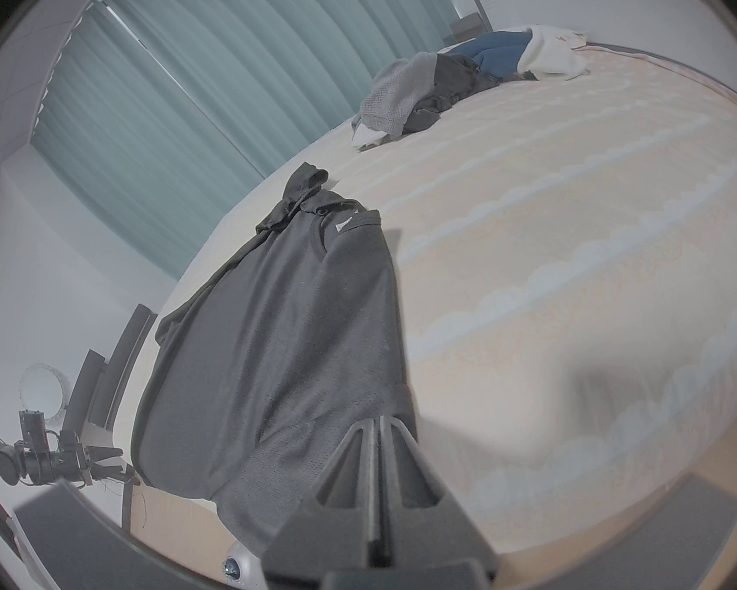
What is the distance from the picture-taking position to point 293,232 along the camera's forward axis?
288mm

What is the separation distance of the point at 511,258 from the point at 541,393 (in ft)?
0.241

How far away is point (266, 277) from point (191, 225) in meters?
2.139

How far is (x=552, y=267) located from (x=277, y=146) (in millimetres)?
1759

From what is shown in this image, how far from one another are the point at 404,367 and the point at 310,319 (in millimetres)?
62

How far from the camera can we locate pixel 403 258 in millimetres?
159

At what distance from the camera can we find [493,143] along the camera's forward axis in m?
0.192

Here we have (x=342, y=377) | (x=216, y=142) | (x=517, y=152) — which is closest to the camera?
(x=342, y=377)

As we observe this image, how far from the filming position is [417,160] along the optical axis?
0.813ft

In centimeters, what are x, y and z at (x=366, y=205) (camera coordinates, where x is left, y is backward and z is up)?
(0.2, -23.9, 9.7)

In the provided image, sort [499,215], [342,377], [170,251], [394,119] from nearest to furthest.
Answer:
[342,377] → [499,215] → [394,119] → [170,251]

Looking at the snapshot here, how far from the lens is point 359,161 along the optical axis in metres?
0.353

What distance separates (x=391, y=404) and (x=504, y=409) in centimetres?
4.8

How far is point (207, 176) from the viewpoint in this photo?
4.570 feet

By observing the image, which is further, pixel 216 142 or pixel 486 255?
pixel 216 142

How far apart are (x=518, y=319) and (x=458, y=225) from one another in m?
0.083

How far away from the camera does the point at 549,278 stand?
0.094 metres

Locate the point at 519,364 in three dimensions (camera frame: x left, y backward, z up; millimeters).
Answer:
(-64, -82, -29)

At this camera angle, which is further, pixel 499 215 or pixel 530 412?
pixel 499 215

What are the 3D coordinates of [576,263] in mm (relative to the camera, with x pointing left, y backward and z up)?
(-105, -89, 17)

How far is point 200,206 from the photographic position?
5.116 ft

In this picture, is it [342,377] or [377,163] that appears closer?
[342,377]

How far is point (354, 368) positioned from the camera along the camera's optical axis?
0.371 feet
